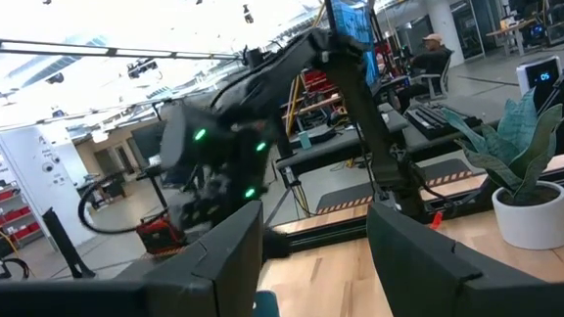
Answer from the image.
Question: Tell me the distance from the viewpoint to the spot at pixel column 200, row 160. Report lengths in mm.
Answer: Approximately 345 millimetres

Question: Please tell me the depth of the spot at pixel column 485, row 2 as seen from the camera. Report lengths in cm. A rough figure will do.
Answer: Approximately 436 centimetres

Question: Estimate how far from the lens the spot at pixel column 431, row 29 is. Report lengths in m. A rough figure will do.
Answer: Approximately 4.45 metres

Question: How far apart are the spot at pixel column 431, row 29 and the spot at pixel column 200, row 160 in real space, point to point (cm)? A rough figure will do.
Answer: Approximately 502 centimetres

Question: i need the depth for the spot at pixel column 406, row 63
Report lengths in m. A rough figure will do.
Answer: Approximately 3.90 metres

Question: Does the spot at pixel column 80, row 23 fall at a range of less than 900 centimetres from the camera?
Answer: Yep

